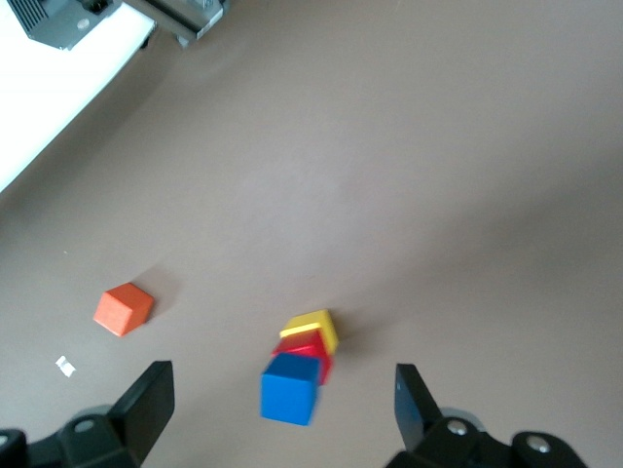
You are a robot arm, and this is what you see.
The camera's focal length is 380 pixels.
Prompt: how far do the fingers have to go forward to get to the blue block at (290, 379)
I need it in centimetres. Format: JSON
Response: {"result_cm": 19.1}

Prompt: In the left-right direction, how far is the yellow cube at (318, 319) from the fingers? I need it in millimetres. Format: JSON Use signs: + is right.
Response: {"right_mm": 20}

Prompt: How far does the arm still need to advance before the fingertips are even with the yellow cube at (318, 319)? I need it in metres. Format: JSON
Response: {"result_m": 0.296}

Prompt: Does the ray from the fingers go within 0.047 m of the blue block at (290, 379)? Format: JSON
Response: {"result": false}

